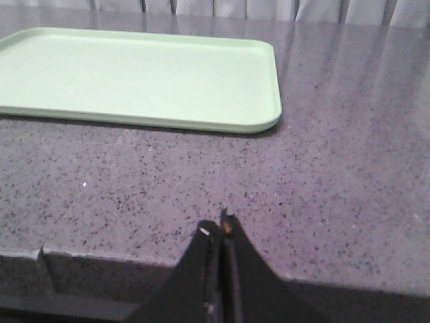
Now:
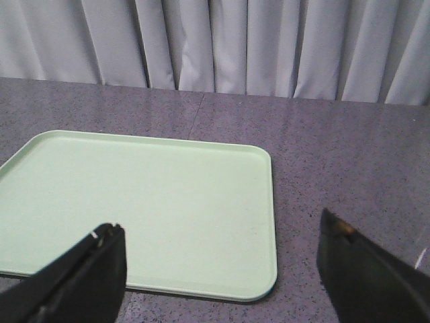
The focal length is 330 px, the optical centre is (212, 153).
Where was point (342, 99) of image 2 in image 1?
[346, 22]
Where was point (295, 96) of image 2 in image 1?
[297, 20]
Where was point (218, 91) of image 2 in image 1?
[217, 15]
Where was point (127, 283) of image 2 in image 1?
[119, 118]
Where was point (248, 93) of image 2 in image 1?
[249, 17]
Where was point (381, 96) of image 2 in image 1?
[385, 20]
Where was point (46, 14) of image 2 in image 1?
out of view
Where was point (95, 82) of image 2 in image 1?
[89, 7]
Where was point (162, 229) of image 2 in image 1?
[157, 91]
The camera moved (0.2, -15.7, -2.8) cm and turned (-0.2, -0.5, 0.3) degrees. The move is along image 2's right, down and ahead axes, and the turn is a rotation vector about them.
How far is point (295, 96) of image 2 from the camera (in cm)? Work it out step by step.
Match in image 1: (297, 20)
Lens distortion: small
Corrected for the turn = (297, 20) rotated by (0.2, 0.5, -0.3) degrees = (299, 18)
Parallax in y = 18 - 96 = -78 px
Pixels from centre = 18 - 153 = -135 px
Depth = (focal length × move down - pixels from centre × move ahead) / parallax = (330 × (-15.7) - (-135) × (-2.8)) / (-78) = (-5181 - 378) / (-78) = -5559 / (-78) = 71.3 cm
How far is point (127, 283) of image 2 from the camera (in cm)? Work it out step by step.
Match in image 1: (119, 118)
Lens distortion: small
Corrected for the turn = (119, 118) rotated by (0.2, 0.5, -0.3) degrees = (122, 117)
Parallax in y = 117 - 283 = -166 px
Pixels from centre = 117 - 153 = -36 px
Depth = (focal length × move down - pixels from centre × move ahead) / parallax = (330 × (-15.7) - (-36) × (-2.8)) / (-166) = (-5181 - 100.8) / (-166) = -5281.8 / (-166) = 31.8 cm
